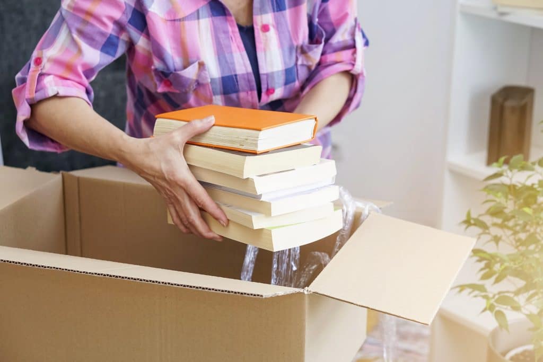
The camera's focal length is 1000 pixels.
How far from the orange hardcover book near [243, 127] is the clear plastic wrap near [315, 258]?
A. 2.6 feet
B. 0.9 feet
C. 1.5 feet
B
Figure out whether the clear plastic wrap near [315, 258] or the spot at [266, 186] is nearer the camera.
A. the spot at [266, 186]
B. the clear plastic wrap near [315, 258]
A
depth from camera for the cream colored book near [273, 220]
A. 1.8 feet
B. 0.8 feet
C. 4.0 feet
C
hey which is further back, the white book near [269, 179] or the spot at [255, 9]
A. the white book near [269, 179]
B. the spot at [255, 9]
B
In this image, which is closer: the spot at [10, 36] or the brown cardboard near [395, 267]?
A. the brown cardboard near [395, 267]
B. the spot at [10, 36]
A
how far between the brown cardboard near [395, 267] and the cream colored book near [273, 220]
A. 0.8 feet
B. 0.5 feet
B
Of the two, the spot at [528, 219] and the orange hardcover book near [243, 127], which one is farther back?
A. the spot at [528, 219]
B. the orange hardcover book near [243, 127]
A
